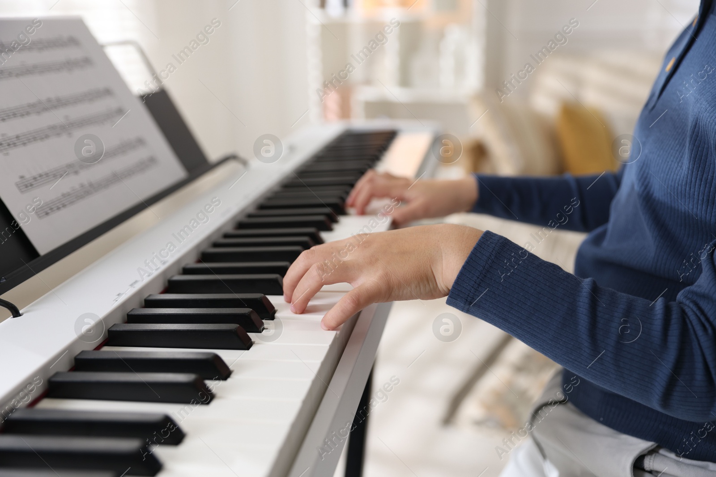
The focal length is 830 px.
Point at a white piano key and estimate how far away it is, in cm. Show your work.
Position in the image: (194, 411)
Endpoints: (37, 406), (297, 411)
Apparent span = sqrt((297 - 37)^2 + (411 - 406)^2) = 260 px
Physical span ≈ 15.1 cm
Distance = focal length * physical span / apparent span = 830 * 15.1 / 260 = 48.2 cm
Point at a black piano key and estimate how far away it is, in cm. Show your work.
Position in the image: (130, 386)
Endpoints: (47, 383), (210, 392)
Apparent span = sqrt((210 - 47)^2 + (392 - 383)^2) = 163 px
Physical span ≈ 9.6 cm
Distance = focal length * physical span / apparent span = 830 * 9.6 / 163 = 48.9 cm
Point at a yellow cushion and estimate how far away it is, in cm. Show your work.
Position in the image: (584, 140)
Endpoints: (568, 103), (598, 173)
Apparent span = sqrt((598 - 568)^2 + (173 - 103)^2) = 76 px
Physical span ≈ 14.6 cm
Distance = focal length * physical span / apparent span = 830 * 14.6 / 76 = 159.4 cm
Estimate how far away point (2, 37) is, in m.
0.667
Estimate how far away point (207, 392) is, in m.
0.487
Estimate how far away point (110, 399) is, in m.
0.492
